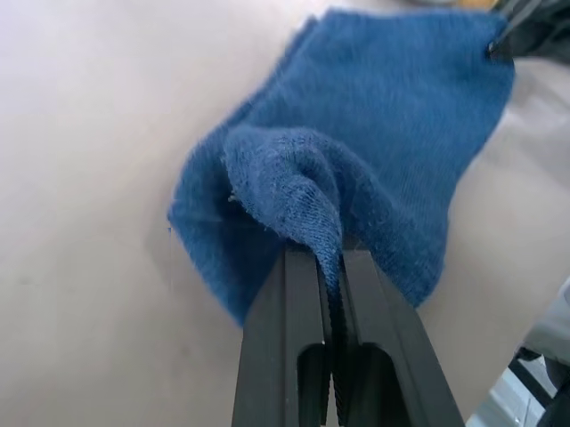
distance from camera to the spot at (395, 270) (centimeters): 11
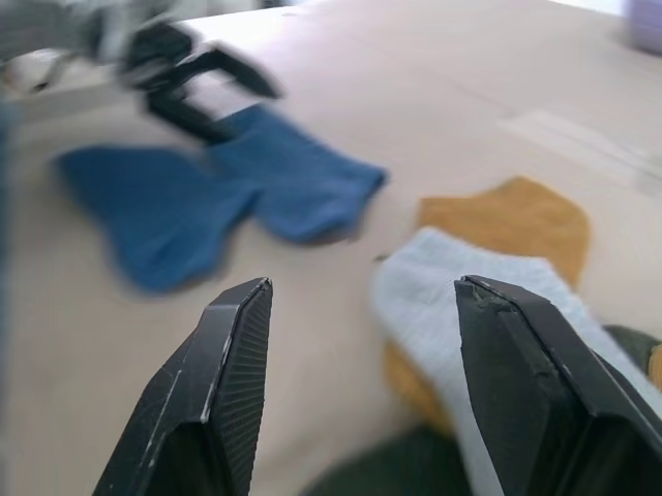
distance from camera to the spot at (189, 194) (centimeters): 25
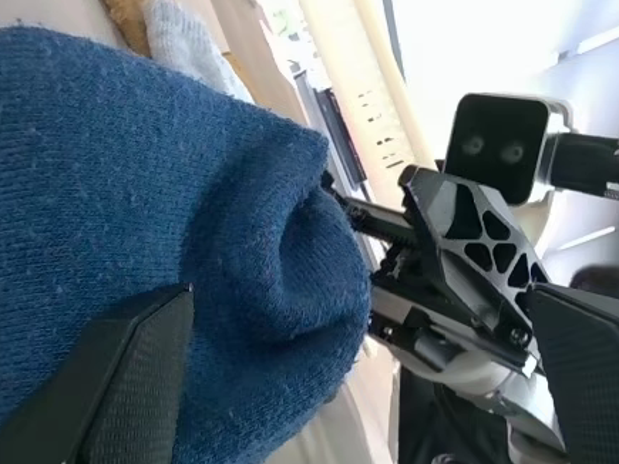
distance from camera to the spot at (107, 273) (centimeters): 9
